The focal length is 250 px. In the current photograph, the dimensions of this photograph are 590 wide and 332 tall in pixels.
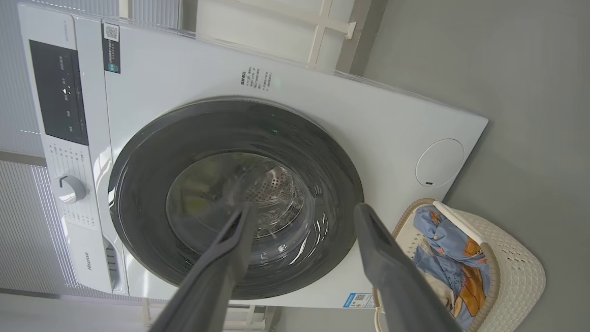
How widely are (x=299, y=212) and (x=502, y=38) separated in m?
0.533

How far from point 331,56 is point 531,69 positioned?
3.069 feet

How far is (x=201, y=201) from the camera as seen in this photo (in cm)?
49.9

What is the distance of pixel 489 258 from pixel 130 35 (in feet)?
1.854

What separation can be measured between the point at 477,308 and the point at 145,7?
144.6 centimetres

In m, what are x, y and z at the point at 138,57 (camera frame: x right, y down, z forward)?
(-0.222, -0.154, 0.353)

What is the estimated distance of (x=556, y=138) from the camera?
359 millimetres

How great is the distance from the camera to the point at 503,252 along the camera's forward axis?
0.344 meters

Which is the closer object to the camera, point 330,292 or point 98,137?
point 98,137

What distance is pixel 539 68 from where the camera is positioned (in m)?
0.394

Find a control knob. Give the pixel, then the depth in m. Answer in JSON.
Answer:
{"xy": [71, 188], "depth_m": 0.434}

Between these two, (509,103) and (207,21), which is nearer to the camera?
(509,103)

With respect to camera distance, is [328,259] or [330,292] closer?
[328,259]

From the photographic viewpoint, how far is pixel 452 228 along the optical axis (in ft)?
1.336

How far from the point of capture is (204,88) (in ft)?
1.255

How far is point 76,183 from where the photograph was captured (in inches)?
17.30

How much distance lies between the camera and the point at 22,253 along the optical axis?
1.591m

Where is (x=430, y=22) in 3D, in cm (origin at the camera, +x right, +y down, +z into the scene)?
(38.8, -41.0, 70.3)
